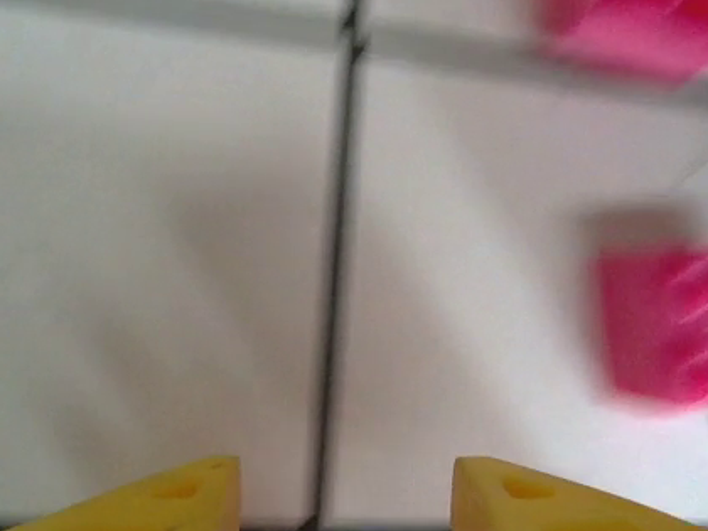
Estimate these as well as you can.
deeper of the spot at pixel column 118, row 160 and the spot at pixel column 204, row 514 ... spot at pixel column 118, row 160
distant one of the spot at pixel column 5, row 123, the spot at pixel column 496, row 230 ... spot at pixel column 496, row 230
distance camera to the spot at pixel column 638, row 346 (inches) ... 5.3
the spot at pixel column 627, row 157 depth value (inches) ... 6.0
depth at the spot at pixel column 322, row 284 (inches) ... 5.3
